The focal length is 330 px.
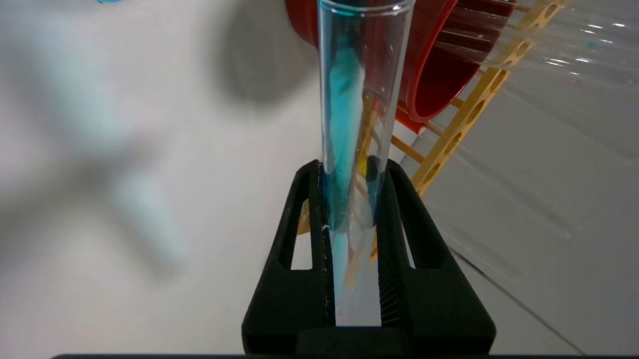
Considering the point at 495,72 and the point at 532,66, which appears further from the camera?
the point at 532,66

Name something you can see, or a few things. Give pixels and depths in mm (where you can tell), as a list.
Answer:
- table [125, 199]: 173 mm
- container [107, 2]

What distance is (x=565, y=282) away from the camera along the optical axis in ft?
1.296

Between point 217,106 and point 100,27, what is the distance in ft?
0.225

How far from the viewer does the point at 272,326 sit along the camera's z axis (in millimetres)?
77

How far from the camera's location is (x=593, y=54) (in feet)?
1.215

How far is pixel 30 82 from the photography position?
0.114 metres

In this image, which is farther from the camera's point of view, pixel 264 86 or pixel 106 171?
pixel 264 86

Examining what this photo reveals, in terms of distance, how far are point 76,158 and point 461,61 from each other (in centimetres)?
19.4

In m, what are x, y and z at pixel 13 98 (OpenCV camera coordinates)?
(-0.108, -0.030, 0.113)

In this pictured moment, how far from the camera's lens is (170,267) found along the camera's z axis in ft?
0.786

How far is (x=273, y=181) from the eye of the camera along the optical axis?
273 millimetres

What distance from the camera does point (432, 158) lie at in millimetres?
260

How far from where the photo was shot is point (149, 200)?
0.186 metres

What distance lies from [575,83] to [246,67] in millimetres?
399

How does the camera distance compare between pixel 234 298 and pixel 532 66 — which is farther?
pixel 532 66

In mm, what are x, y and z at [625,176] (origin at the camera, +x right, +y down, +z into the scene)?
(339, -8, 361)

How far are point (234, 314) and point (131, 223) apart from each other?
0.246 metres
